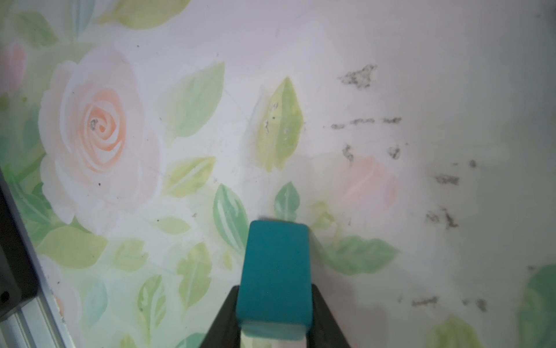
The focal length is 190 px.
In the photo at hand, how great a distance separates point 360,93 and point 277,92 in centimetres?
3.9

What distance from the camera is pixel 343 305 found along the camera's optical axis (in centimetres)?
9.4

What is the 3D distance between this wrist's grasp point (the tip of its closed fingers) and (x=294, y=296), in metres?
0.022

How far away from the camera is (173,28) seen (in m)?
0.111

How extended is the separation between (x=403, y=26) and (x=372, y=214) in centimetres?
7.8

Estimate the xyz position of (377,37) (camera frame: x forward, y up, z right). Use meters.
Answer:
(0.087, 0.060, 0.047)

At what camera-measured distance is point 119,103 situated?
0.398 ft

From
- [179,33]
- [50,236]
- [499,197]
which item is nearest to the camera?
[499,197]

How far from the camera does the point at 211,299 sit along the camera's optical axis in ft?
0.369

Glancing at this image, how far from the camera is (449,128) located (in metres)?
0.082

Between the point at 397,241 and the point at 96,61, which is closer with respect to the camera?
the point at 397,241

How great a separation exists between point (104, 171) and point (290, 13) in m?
0.141

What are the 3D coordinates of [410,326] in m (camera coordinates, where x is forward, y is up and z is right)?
(0.088, -0.061, 0.063)

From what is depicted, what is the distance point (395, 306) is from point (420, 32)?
0.372ft

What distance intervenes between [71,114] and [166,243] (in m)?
0.105

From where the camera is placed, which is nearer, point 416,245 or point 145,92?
point 416,245

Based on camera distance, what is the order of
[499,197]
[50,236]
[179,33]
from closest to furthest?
[499,197] < [179,33] < [50,236]

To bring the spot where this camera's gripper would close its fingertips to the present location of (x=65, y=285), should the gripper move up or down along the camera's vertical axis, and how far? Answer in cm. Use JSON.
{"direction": "down", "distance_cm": 2.0}

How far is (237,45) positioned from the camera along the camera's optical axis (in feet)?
0.335

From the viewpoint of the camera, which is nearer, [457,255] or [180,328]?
[457,255]

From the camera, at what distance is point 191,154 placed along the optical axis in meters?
0.111

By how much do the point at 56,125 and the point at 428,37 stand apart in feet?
0.732

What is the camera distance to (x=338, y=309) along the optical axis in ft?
0.311

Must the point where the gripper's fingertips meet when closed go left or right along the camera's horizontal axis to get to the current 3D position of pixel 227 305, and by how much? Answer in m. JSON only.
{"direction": "left", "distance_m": 0.019}

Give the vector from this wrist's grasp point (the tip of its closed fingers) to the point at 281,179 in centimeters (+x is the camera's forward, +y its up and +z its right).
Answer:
(0.4, 5.1, 0.4)

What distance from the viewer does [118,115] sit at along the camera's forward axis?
122 mm

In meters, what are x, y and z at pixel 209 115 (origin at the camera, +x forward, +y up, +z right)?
(0.108, 0.034, -0.035)
